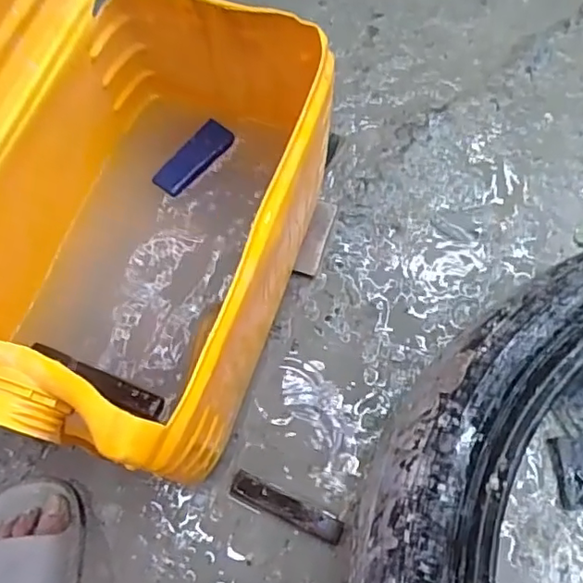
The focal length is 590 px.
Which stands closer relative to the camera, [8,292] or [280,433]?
[8,292]

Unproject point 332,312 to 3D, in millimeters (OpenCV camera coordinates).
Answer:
(46, 24, 665)

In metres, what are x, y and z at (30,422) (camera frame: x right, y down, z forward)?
(-0.176, 0.088, 0.397)

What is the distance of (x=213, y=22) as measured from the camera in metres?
0.54

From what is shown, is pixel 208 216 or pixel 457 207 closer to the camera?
pixel 208 216

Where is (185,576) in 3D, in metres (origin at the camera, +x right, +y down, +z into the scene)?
(-0.104, 0.280, 0.580)

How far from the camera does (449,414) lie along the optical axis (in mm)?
403

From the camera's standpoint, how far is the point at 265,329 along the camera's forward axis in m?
0.59

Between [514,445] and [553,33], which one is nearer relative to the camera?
[514,445]

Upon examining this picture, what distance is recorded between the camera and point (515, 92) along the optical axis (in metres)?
0.78

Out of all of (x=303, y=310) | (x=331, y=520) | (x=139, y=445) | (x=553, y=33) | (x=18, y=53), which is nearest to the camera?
(x=139, y=445)

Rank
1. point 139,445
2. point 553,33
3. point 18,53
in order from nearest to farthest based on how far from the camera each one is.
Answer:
point 139,445 → point 18,53 → point 553,33

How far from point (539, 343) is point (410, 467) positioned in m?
0.12

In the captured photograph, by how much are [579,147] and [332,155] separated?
313 millimetres

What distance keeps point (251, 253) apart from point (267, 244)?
25 mm

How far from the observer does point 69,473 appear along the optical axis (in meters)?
0.60

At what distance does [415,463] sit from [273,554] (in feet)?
0.84

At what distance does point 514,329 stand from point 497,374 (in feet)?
0.12

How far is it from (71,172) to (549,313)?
43.6 cm

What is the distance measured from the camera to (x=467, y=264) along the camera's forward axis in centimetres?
69.0

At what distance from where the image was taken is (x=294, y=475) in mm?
606

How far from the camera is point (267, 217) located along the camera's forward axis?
458 millimetres

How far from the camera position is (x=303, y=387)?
639 mm
